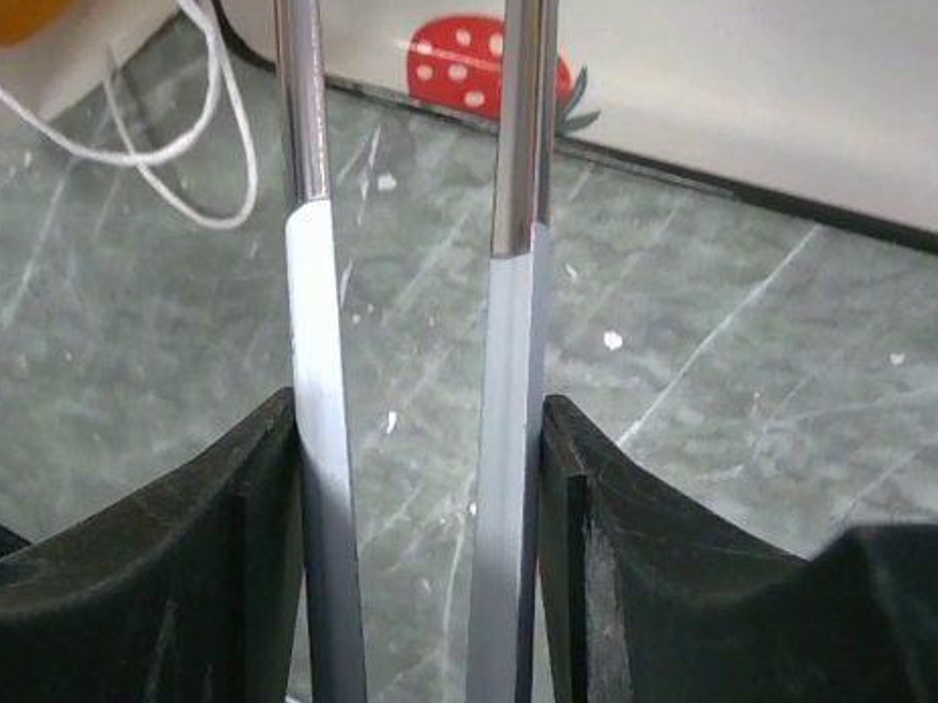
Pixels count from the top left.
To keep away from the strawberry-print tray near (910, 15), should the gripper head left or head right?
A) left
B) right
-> A
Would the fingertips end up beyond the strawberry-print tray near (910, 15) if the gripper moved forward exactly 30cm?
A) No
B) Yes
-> B
